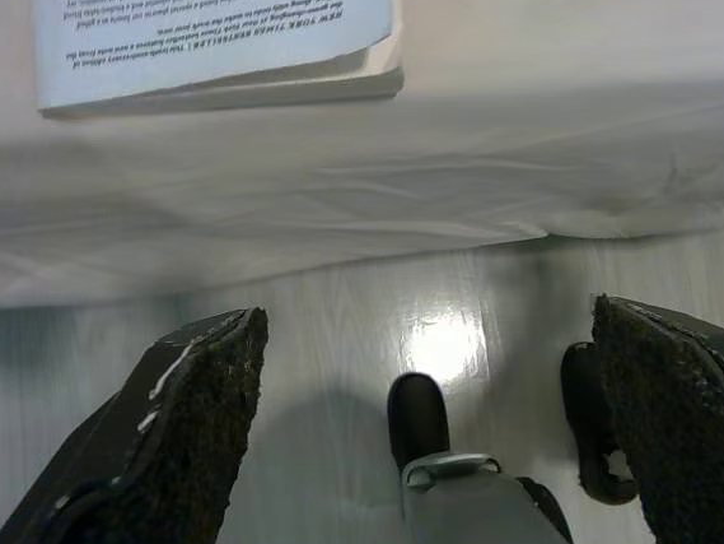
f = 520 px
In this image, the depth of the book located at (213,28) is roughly 20.6 centimeters.
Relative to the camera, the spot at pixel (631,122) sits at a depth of 24.8 centimeters.
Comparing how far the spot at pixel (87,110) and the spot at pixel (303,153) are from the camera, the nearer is the spot at pixel (87,110).
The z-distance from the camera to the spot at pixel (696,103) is 24.1 centimeters.
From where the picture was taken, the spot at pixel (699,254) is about 64.2 centimeters away.
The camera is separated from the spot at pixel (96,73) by 20.5 centimeters.
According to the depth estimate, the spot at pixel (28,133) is 21.2 centimeters from the camera.
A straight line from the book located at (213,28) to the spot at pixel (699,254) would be 66.0 centimeters long.
